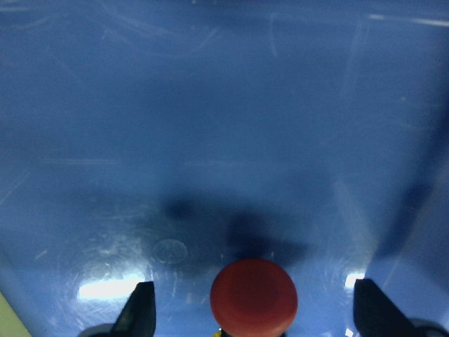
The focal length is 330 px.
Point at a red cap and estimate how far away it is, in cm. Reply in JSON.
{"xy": [253, 293], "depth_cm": 14.2}
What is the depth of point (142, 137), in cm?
12.4
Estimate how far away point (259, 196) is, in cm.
14.1
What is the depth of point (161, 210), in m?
0.143
